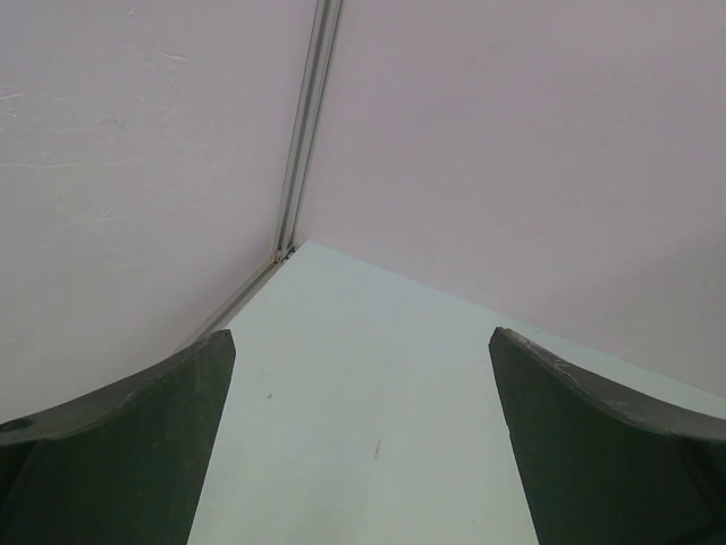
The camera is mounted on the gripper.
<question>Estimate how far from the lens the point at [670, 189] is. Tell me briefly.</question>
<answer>It's 0.647 m away.</answer>
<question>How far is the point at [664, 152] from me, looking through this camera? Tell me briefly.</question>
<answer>Somewhere near 0.628 m.</answer>
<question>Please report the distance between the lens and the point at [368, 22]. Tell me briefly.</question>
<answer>About 0.652 m from the camera.</answer>
